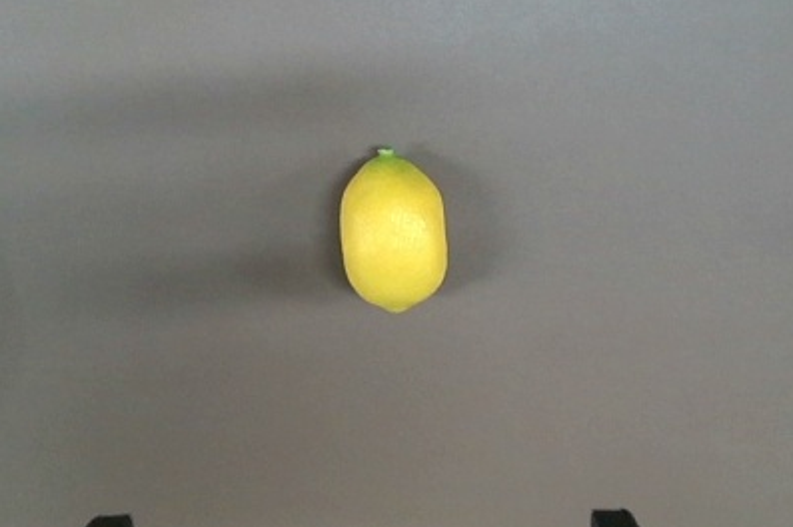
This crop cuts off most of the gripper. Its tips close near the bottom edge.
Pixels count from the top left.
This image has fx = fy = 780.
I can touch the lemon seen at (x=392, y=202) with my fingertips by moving 1 millimeter to the right, 51 millimeters up and 258 millimeters forward.
